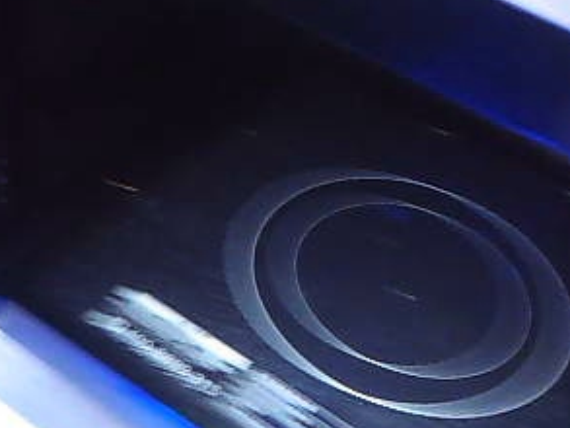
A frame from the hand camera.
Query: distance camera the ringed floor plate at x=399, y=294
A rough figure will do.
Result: 43 centimetres, roughly.
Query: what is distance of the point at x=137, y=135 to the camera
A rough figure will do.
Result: 46 centimetres from the camera.
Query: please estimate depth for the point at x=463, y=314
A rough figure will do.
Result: That's 43 centimetres.
